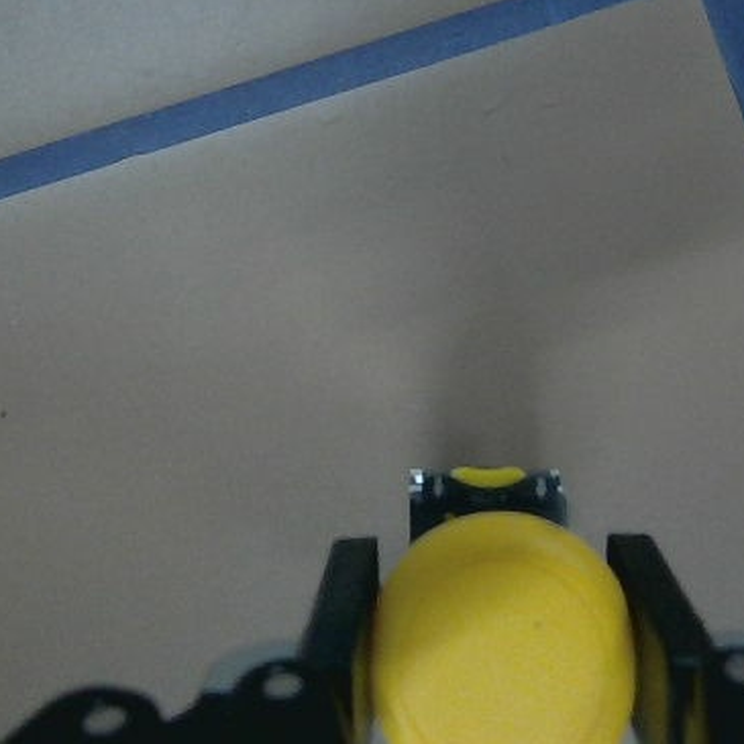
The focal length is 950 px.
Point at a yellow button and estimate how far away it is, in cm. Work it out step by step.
Pixel: (504, 632)
Edges: (376, 627), (630, 627)
Apparent size = 630 - 376 = 254 px
Real size ~ 3.8 cm
Distance from the camera = focal length * real size / apparent size = 950 * 3.8 / 254 = 14.2 cm
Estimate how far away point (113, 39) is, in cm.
24.2
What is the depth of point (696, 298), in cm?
22.2
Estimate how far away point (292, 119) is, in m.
0.236
